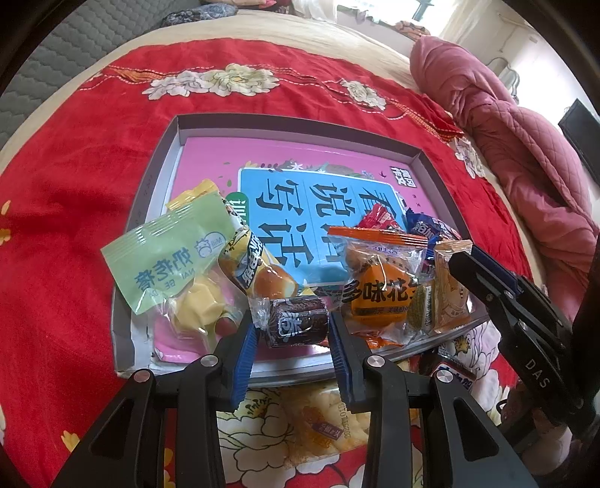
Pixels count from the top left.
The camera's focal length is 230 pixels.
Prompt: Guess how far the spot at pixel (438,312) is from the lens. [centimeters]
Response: 13.7 centimeters

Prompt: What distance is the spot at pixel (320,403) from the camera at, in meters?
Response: 0.106 meters

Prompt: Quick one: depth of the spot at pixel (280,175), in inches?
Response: 8.0 inches

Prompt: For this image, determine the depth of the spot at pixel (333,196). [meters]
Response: 0.205 meters

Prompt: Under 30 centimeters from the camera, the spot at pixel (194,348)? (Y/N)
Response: Y

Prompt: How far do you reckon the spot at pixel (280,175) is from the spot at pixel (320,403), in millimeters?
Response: 183 millimeters

